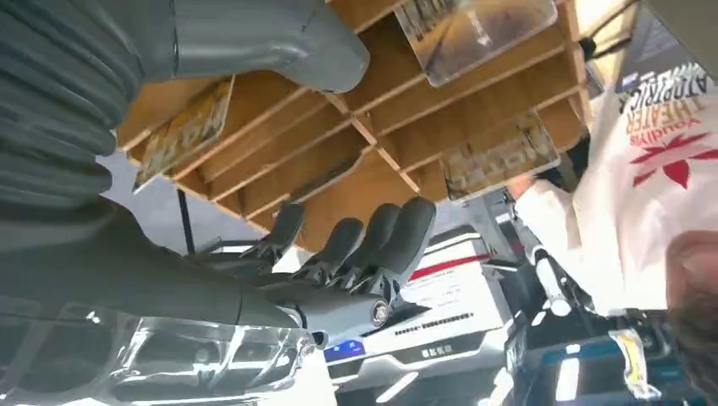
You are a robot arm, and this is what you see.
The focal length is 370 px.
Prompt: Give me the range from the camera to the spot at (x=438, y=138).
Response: The camera is 8.2 in from the spot at (x=438, y=138).

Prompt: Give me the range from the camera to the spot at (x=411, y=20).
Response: The camera is 6.2 in from the spot at (x=411, y=20).

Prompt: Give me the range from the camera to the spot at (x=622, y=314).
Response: The camera is 69.2 in from the spot at (x=622, y=314).

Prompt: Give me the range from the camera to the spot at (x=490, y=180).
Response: The camera is 7.2 in from the spot at (x=490, y=180).

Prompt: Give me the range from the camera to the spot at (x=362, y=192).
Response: The camera is 10.2 in from the spot at (x=362, y=192).

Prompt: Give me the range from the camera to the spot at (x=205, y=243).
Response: The camera is 118.1 in from the spot at (x=205, y=243).

